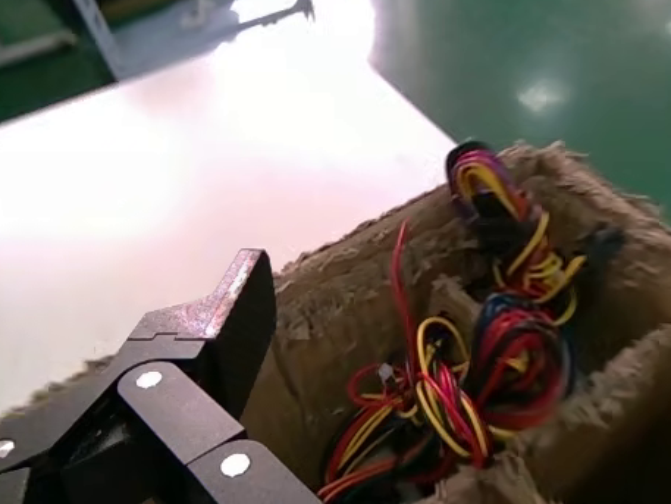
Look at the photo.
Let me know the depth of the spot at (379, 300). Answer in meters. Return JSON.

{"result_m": 0.28}

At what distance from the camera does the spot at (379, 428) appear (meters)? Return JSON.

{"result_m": 0.26}

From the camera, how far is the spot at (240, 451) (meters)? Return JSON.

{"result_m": 0.09}

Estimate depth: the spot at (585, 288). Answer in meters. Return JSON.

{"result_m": 0.27}

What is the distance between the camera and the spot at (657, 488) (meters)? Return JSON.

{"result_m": 0.29}

